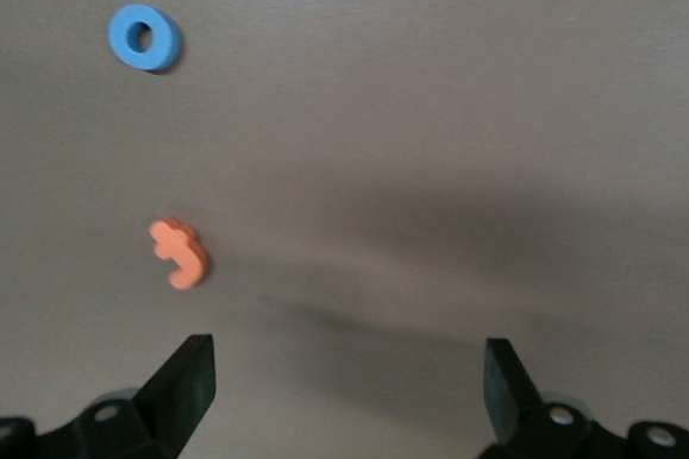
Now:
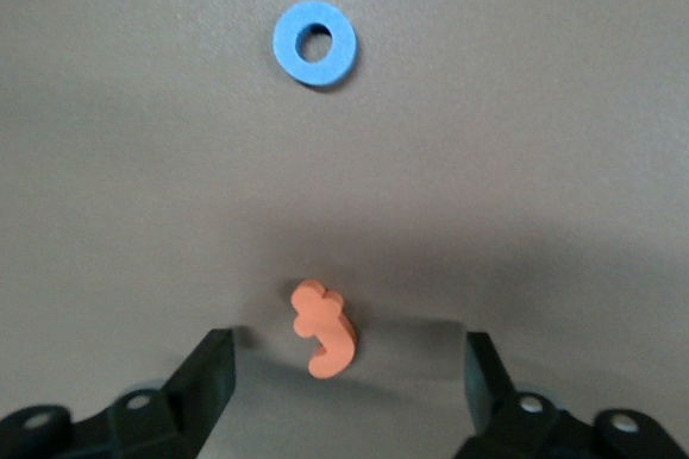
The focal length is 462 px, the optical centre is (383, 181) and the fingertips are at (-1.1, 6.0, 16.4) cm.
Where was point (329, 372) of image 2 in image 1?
[185, 285]
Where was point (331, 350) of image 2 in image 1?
[185, 268]
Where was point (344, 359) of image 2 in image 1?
[196, 275]
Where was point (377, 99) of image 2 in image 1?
[204, 79]
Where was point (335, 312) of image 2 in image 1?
[182, 240]
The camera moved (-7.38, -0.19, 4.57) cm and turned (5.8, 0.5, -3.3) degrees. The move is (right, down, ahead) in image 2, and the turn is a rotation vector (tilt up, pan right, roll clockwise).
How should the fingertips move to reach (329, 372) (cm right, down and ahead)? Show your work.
In image 1: (185, 285)
Lens distortion: small
Corrected for the turn = (185, 285) rotated by (-5.8, -0.5, 3.3) degrees = (167, 324)
Shift in x = 167 − 329 = -162 px
Pixels from centre = 167 − 383 = -216 px
Depth = (focal length × move right − pixels from centre × move ahead) / shift = (462 × (-7.38) − (-216) × 4.57) / (-162) = (-3409.56 − (-987.12)) / (-162) = -2422.44 / (-162) = 15.0 cm
Right of the camera = (x − centre x) × depth / focal length = (329 − 383) × 15.0 / 462 = -1.8 cm
Down from the camera = (y − centre y) × depth / focal length = (372 − 181) × 15.0 / 462 = 6.2 cm
Offset = (right, down, depth) − fingertips = (-1.8, 6.2, 15.0) − (-1.1, 6.0, 16.4) = (-0.7, 0.2, -1.4) cm
Between the fingers? yes
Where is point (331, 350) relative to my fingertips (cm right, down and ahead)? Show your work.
In image 1: (185, 268)
Lens distortion: small
Corrected for the turn = (185, 268) rotated by (-5.8, -0.5, 3.3) degrees = (169, 306)
Shift in x = 169 − 331 = -162 px
Pixels from centre = 169 − 383 = -214 px
Depth = (focal length × move right − pixels from centre × move ahead) / shift = (462 × (-7.38) − (-214) × 4.57) / (-162) = (-3409.56 − (-977.98)) / (-162) = -2431.58 / (-162) = 15.0 cm
Right of the camera = (x − centre x) × depth / focal length = (331 − 383) × 15.0 / 462 = -1.7 cm
Down from the camera = (y − centre y) × depth / focal length = (350 − 181) × 15.0 / 462 = 5.5 cm
Offset = (right, down, depth) − fingertips = (-1.7, 5.5, 15.0) − (-1.1, 6.0, 16.4) = (-0.6, -0.5, -1.4) cm
Between the fingers? yes
